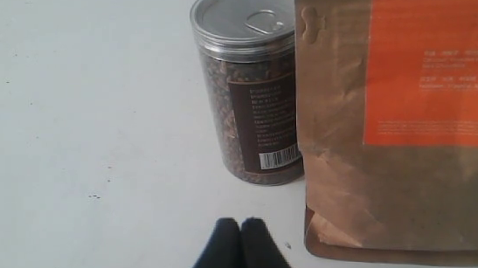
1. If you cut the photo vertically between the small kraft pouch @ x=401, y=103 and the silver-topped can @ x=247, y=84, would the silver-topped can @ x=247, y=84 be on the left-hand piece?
yes
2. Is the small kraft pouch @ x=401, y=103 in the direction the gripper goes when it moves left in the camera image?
no
